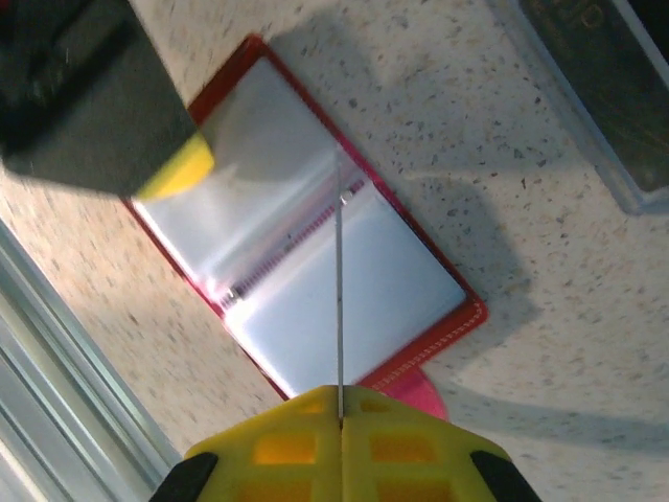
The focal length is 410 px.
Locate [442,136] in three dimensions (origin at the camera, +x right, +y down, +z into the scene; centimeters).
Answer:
(4.4, -4.9, 16.9)

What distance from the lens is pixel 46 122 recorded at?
11.7cm

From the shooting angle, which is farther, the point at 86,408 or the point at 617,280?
the point at 86,408

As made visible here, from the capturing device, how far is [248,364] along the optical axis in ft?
0.676

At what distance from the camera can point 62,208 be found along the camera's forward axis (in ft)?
0.708

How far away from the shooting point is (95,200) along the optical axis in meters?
0.210

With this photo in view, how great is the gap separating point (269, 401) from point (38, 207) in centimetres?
16.2

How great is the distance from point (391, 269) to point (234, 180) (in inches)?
3.14

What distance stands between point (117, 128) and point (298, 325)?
0.107 meters

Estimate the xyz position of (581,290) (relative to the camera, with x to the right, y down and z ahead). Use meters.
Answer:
(0.101, 0.014, 0.167)

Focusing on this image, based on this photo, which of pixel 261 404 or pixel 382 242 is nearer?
pixel 382 242

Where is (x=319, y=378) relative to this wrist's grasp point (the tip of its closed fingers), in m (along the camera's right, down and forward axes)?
(-0.009, 0.022, 0.097)

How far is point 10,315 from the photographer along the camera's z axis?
0.754 feet

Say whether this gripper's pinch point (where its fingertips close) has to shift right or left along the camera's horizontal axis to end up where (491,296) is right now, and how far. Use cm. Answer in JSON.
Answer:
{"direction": "right", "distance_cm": 6.5}

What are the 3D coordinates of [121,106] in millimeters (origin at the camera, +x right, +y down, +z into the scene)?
(-65, -45, 124)

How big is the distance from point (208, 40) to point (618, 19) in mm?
159

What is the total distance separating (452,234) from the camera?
0.175m

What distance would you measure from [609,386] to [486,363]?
0.165 feet

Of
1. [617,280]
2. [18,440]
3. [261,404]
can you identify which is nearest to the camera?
[617,280]

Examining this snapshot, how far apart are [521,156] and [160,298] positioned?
0.600 ft

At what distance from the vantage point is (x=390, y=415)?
0.075 m

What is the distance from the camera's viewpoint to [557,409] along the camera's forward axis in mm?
177

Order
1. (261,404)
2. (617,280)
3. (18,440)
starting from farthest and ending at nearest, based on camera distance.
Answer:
(18,440) > (261,404) > (617,280)

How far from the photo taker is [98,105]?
0.394 feet

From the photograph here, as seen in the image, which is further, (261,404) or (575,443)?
(261,404)

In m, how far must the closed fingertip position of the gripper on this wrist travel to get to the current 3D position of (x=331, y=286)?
0.090

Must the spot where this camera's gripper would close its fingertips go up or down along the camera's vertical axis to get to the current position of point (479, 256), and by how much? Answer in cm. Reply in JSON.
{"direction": "up", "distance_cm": 3.4}
